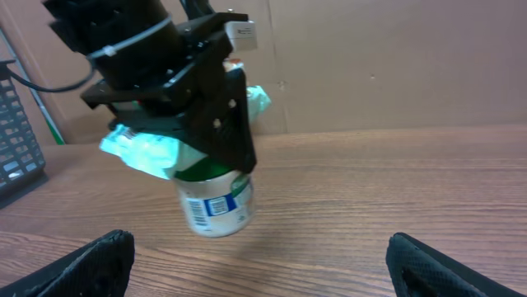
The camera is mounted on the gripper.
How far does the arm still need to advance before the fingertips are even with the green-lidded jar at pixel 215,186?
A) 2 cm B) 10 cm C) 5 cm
B) 10 cm
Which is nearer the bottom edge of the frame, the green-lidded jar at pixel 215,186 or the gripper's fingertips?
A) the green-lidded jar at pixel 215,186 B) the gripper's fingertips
B) the gripper's fingertips
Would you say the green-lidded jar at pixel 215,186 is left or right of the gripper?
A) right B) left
B) left
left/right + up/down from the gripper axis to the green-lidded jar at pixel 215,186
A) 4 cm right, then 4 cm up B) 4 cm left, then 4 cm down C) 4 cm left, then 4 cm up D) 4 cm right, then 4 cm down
B) 4 cm left, then 4 cm down
